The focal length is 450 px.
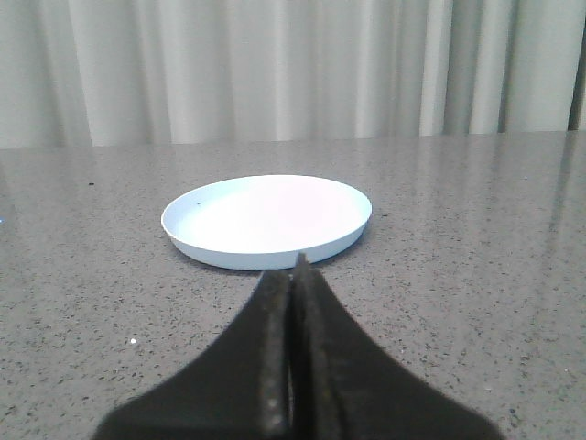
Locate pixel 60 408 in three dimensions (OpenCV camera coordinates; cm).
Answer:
(-11.1, 9.9, 21.5)

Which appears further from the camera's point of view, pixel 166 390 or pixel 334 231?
pixel 334 231

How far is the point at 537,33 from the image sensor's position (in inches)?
28.00

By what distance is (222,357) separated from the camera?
0.247 ft

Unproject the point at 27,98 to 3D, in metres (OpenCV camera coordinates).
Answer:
(-0.426, -0.162, 0.726)

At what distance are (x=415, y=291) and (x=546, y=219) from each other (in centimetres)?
18.2

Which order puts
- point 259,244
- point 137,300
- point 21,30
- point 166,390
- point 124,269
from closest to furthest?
point 166,390, point 137,300, point 124,269, point 259,244, point 21,30

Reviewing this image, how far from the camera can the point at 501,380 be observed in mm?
223

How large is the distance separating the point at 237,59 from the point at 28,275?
472 millimetres

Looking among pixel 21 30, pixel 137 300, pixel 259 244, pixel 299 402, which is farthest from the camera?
pixel 21 30

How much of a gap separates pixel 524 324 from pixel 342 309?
21.3 centimetres

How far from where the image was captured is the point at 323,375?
73mm

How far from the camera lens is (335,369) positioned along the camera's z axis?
0.072 m

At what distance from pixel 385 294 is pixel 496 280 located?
80mm

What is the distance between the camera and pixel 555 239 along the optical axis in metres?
0.363

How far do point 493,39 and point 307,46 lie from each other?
11.38 inches

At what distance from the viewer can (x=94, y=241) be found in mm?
396

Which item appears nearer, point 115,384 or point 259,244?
point 115,384

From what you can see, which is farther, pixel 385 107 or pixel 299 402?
pixel 385 107

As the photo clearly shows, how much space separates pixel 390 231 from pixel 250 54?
1.403ft

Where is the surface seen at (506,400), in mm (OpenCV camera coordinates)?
(99, 93, 211)

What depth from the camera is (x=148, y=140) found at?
75.6 centimetres

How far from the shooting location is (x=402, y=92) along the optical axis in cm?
73.7
